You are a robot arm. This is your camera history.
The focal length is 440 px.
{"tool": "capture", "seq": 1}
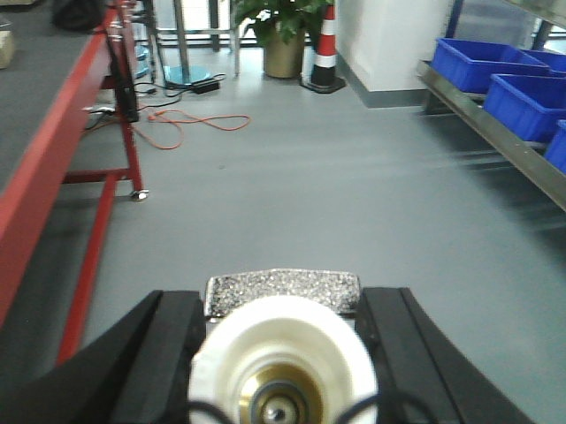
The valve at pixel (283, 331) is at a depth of 0.12 metres.
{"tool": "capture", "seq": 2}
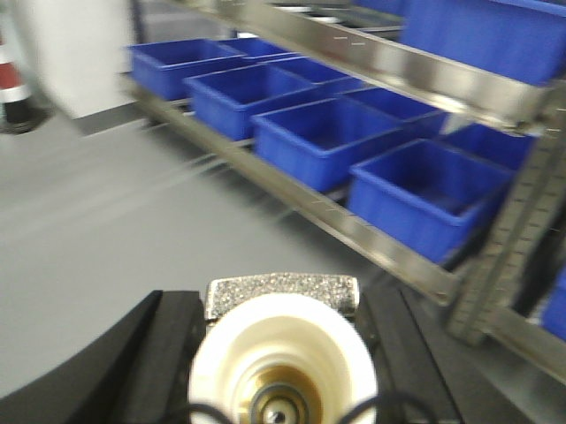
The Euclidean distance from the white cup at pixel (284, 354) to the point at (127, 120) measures 2.58 metres.
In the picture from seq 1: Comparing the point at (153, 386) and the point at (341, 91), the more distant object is the point at (341, 91).
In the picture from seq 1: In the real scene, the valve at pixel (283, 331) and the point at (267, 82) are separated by 2.93 metres, point to point.
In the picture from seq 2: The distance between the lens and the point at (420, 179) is 1.62 metres.
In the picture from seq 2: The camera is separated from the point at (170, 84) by 1.85 metres.
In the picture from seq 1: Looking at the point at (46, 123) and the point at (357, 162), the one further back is the point at (357, 162).
